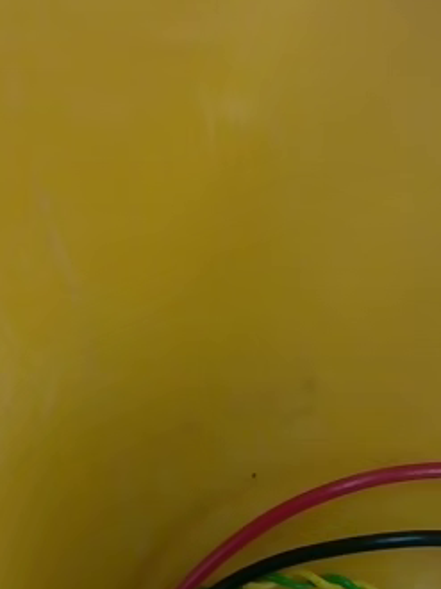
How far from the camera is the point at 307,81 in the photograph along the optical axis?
0.081 meters

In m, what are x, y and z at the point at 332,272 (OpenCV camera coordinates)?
(0.013, -0.002, 0.084)

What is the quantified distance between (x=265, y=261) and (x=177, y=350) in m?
0.015

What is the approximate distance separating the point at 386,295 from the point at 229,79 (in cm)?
3.0

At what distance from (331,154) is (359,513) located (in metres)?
0.044

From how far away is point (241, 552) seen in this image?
88mm

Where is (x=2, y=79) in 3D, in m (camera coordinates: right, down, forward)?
(-0.024, -0.024, 0.079)

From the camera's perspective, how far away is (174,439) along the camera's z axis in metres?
0.086

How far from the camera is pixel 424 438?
8.8cm

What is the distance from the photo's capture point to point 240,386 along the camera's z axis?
0.085 m

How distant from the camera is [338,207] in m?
0.083

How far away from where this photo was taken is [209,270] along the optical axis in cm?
8.3

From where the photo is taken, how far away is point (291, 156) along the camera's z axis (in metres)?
0.082

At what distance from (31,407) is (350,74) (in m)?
0.053

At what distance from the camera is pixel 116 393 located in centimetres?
8.5

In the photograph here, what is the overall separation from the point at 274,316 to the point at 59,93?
0.115 ft

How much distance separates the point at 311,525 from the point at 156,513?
20 mm

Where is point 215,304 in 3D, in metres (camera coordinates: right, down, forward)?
(-0.001, 0.001, 0.084)
